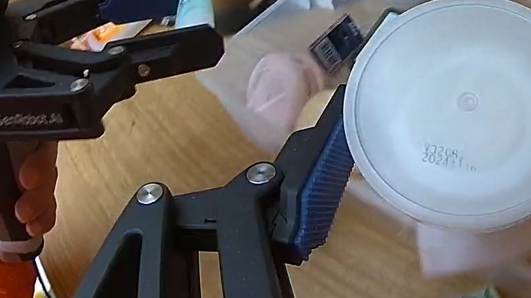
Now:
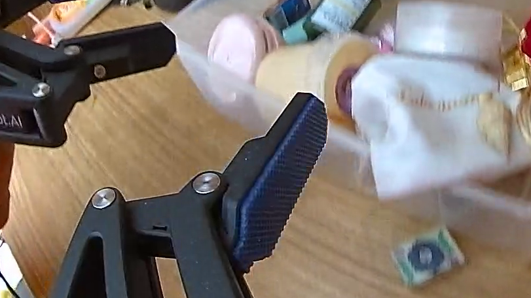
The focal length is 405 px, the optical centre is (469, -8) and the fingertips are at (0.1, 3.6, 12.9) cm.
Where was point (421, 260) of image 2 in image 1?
out of view
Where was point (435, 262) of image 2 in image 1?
out of view
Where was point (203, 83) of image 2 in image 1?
[243, 118]
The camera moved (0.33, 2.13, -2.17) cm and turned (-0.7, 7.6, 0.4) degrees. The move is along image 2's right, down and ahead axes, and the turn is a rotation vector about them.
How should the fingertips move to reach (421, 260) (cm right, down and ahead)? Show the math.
In image 1: out of view, so can't triangulate
Estimated depth ≈ 17.6 cm
Right of the camera ≈ -2.5 cm
Down from the camera ≈ 14.0 cm
Offset = (right, down, depth) - fingertips = (-2.5, 14.0, 17.6) - (0.1, 3.6, 12.9) = (-2.6, 10.4, 4.7) cm
Between the fingers? no
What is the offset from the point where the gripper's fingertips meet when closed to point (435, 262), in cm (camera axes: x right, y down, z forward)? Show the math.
In image 1: out of view, so can't triangulate
Estimated depth ≈ 17.6 cm
Right of the camera ≈ -1.7 cm
Down from the camera ≈ 14.0 cm
Offset = (right, down, depth) - fingertips = (-1.7, 14.0, 17.6) - (0.1, 3.6, 12.9) = (-1.8, 10.4, 4.7) cm
Between the fingers? no
